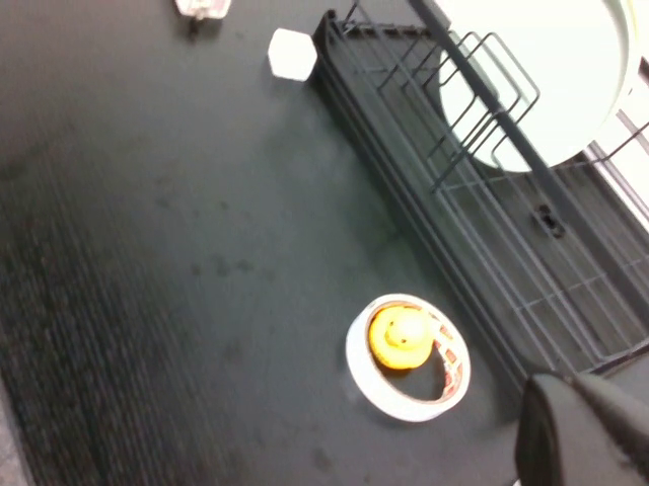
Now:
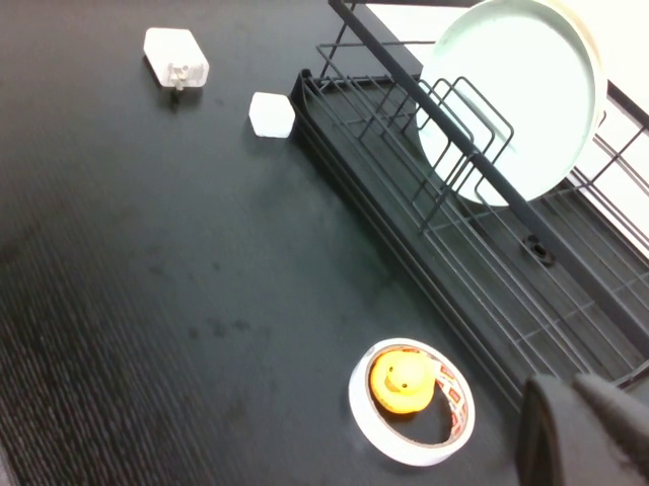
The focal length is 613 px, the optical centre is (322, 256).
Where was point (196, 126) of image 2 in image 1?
[213, 58]
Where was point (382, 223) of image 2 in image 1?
[395, 178]
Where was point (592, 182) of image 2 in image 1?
[609, 158]
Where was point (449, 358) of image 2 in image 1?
[449, 319]
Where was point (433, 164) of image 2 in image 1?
[452, 123]
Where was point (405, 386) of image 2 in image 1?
[403, 341]
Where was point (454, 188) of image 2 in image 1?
[471, 150]
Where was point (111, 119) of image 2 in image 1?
[126, 43]
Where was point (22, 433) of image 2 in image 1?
[17, 353]
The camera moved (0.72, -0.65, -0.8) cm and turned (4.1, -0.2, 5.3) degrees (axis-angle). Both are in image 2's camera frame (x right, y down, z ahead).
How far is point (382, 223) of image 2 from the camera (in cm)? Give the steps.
Match in image 1: (395, 178)
Lens distortion: small
Without the rotation = (395, 178) rotated by (-4.1, 0.2, -5.3) degrees = (391, 216)
Shift in x = 391 − 382 = 9 px, too small to triangulate
Depth ≈ 57.4 cm
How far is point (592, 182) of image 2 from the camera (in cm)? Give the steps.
Match in image 1: (609, 158)
Lens distortion: small
Without the rotation = (609, 158) rotated by (-4.1, 0.2, -5.3) degrees = (600, 177)
Shift in x = 600 − 592 = 8 px, too small to triangulate
Depth ≈ 73.4 cm
